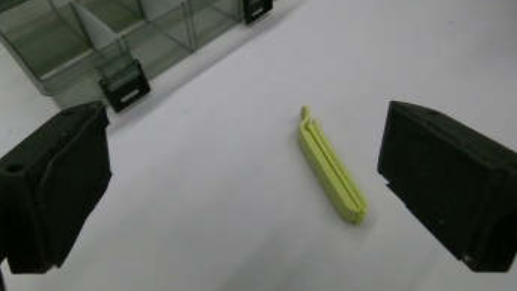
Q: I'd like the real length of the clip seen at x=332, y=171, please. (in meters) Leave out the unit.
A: 0.056
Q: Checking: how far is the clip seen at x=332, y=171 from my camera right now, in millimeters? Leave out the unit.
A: 156
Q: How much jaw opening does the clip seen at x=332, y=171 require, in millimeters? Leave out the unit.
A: 14
